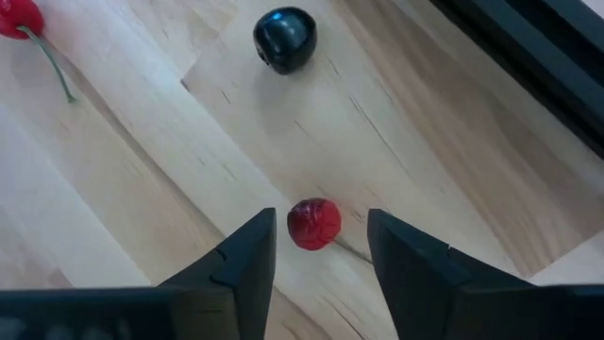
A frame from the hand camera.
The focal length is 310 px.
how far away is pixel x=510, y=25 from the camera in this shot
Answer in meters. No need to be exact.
approx. 0.10 m
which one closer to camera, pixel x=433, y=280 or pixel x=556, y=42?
pixel x=433, y=280
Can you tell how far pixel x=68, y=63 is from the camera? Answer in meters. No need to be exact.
approx. 0.16 m
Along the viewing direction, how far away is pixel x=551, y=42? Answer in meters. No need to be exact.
approx. 0.09 m
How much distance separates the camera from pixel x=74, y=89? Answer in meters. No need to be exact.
approx. 0.16 m
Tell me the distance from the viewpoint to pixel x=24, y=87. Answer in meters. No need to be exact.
approx. 0.17 m
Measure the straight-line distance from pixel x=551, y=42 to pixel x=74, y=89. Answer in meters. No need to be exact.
approx. 0.21 m
